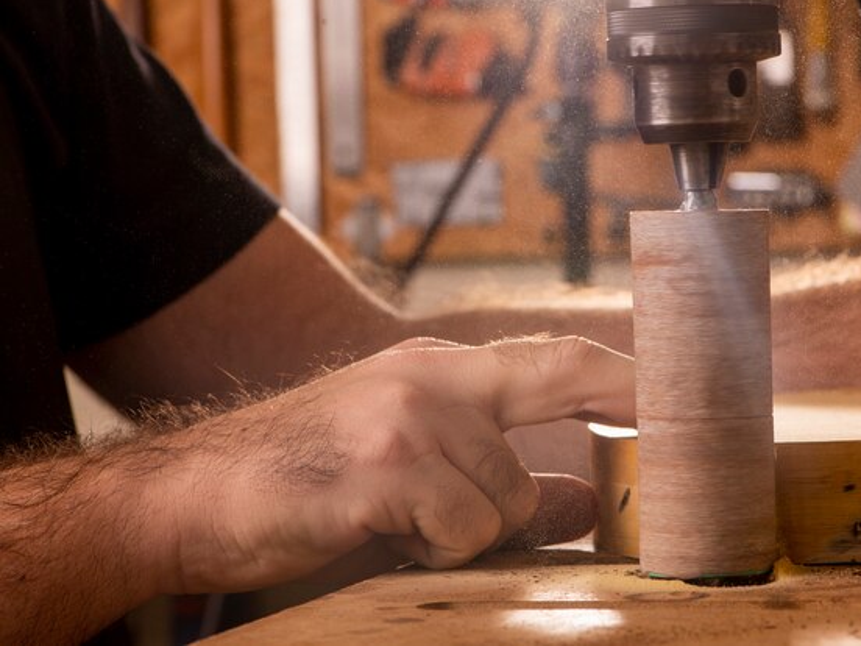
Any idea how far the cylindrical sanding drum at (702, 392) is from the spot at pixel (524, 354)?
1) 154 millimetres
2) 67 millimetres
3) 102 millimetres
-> 3
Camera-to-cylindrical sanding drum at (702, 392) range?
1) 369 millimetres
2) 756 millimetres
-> 2
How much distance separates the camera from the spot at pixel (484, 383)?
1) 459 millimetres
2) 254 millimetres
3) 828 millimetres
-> 3
